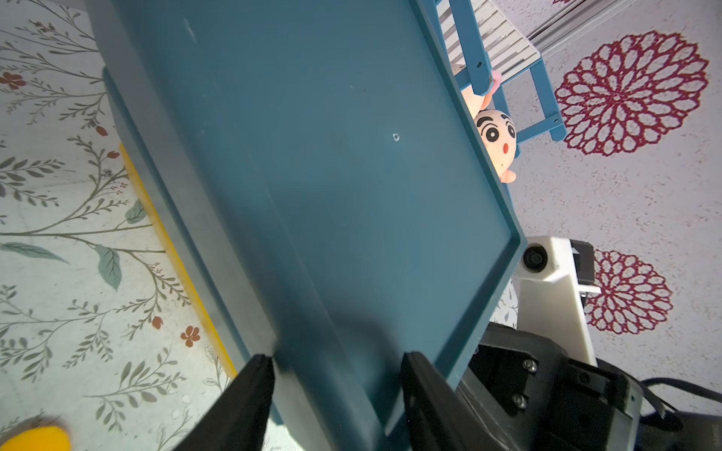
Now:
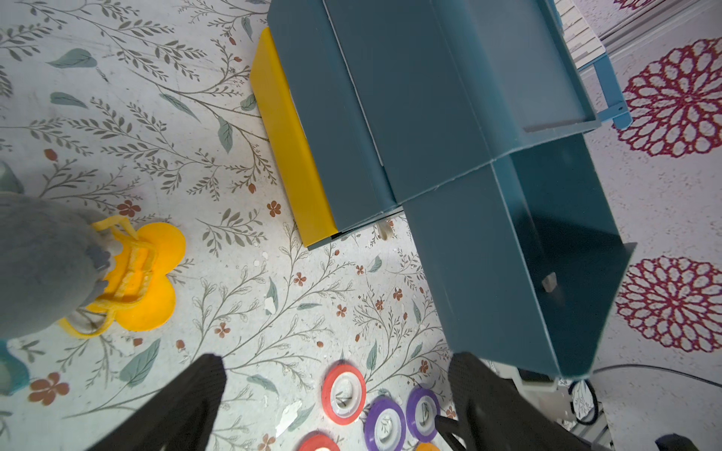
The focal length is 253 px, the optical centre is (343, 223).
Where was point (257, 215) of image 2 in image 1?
[168, 354]
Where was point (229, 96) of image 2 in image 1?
[107, 211]
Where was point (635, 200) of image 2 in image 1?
[573, 197]
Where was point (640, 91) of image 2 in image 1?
[574, 88]
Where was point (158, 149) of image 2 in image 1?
[8, 326]
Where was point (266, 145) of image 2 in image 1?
[167, 259]
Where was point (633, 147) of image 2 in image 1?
[569, 145]
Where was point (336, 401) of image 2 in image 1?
out of view
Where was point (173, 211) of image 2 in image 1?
[47, 401]
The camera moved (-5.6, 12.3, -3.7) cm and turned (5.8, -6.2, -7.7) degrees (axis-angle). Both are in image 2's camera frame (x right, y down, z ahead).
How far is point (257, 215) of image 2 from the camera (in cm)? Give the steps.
Same point in image 1: (168, 354)
Lens distortion: small, but non-square pixels can throw off triangulation
Depth by eye ≈ 27.2 cm
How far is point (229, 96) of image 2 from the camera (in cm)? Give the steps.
Same point in image 1: (107, 211)
Lens distortion: small, but non-square pixels can throw off triangulation
Depth by eye ≈ 28.9 cm
